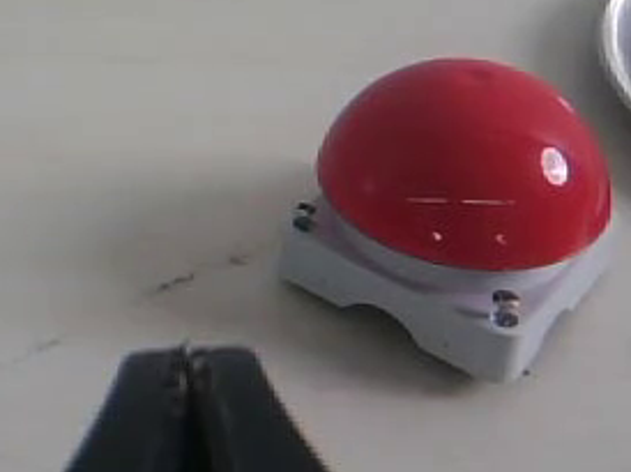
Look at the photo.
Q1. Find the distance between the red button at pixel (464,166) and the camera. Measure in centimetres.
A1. 32.4 cm.

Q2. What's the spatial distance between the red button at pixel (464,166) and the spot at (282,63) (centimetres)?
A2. I'd say 20.1 cm.

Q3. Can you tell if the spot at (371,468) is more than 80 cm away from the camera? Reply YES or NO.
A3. NO

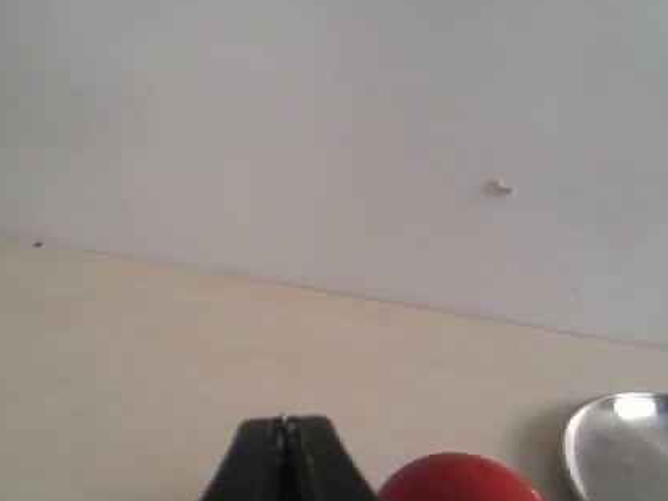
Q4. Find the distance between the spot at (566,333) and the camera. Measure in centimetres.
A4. 73.4 cm.

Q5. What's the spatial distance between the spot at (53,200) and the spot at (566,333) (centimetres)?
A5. I'd say 48.0 cm.

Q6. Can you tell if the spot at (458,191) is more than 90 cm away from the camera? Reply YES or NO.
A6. NO

